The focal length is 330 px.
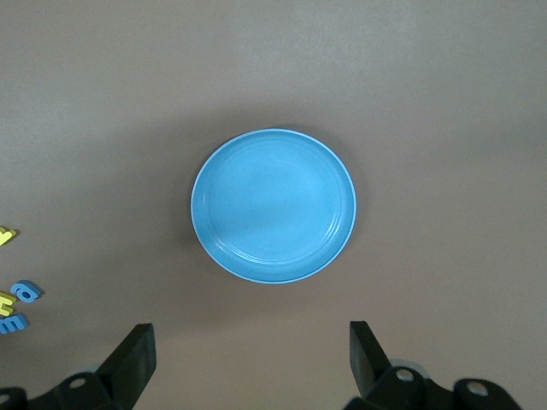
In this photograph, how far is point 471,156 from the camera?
1.304ft

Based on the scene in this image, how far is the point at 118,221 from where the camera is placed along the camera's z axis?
424 mm

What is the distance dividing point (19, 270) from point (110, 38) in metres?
0.332

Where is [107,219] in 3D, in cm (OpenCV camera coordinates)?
(-21.6, 1.6, 42.2)

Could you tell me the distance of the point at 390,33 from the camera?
0.353 m

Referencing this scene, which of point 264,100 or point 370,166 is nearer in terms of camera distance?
point 264,100

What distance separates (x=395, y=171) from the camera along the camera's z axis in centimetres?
40.3

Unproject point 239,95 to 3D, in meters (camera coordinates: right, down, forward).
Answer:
(-0.040, -0.126, 0.374)

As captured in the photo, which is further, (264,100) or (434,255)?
(434,255)

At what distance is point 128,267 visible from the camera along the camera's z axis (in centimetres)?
44.6

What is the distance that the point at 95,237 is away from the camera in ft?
1.414

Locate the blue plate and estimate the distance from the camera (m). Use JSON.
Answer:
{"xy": [273, 205], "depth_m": 0.413}

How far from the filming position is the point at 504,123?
384 millimetres

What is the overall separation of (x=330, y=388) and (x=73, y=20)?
0.596 metres

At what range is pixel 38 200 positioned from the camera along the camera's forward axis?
1.356ft

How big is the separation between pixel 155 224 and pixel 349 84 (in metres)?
0.291

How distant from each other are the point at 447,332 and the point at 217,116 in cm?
44.5

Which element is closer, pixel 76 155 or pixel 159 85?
pixel 159 85
